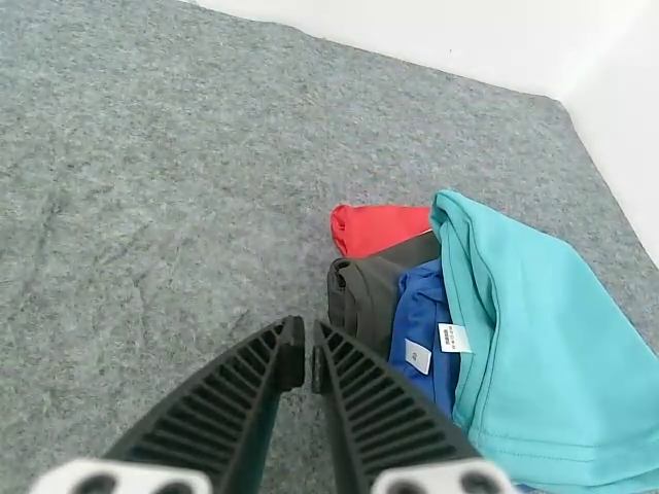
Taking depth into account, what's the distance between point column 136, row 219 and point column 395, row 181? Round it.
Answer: Approx. 9 inches.
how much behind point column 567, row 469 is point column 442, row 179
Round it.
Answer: Approx. 9 inches.
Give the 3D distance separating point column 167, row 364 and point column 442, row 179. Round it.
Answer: Approx. 12 inches.
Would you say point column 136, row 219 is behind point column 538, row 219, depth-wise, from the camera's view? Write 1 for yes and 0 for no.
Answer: 0
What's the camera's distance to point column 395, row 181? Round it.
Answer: Approx. 16 inches.
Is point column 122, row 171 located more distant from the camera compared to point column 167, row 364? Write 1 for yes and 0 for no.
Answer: 1
